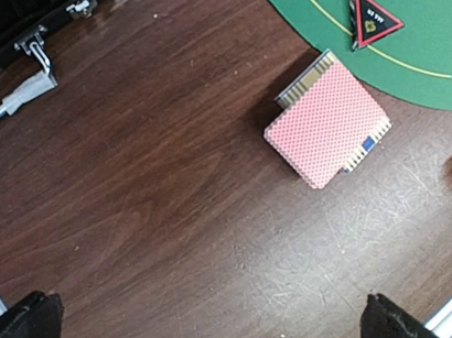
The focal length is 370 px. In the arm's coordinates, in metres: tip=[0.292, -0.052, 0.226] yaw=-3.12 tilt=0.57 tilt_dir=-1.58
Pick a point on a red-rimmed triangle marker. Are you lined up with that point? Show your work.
Red-rimmed triangle marker: pixel (374, 23)
Spot straight below the gripper: (201, 228)
Error right in the image ~ 0.167 m
Error up in the image ~ 0.188 m
Image right, in the arm's axes = (cos(yaw), sin(yaw)) = (cos(-3.12), sin(-3.12)) = (-1.000, -0.022)
Image up, in the arm's axes = (-sin(yaw), cos(yaw)) = (0.022, -1.000)
Move = error right * image right + error up * image up = 0.167 * (-1.000, -0.022) + 0.188 * (0.022, -1.000) = (-0.163, -0.192) m
Target = tip + move = (0.292, -0.052) + (-0.163, -0.192) = (0.129, -0.244) m
Distance to move = sqrt((-0.163)**2 + (-0.192)**2) = 0.252 m
Lined up (within 0.02 m)? 0.252 >= 0.02, so no
